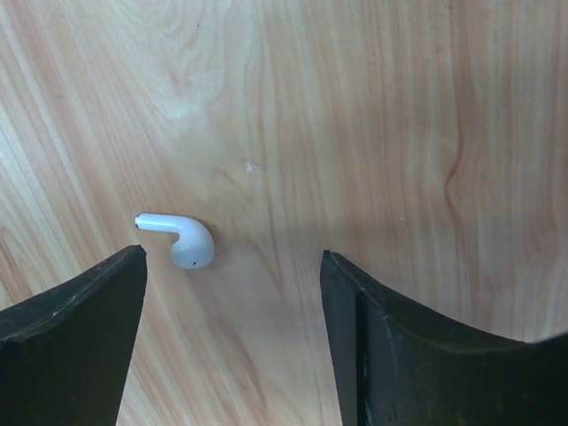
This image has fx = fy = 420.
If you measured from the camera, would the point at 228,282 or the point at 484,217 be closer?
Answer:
the point at 484,217
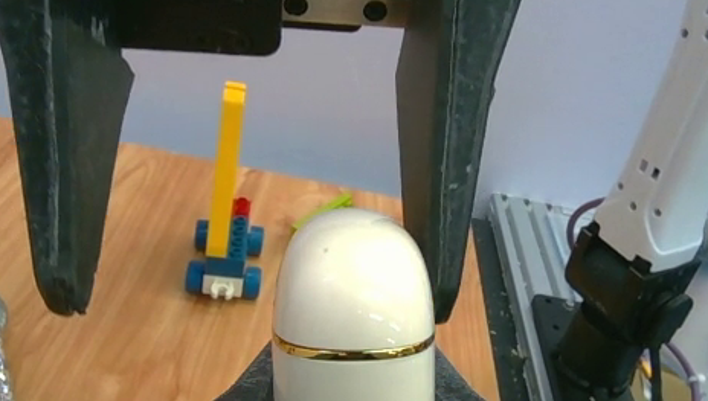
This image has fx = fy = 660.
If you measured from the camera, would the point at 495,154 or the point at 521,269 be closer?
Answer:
the point at 521,269
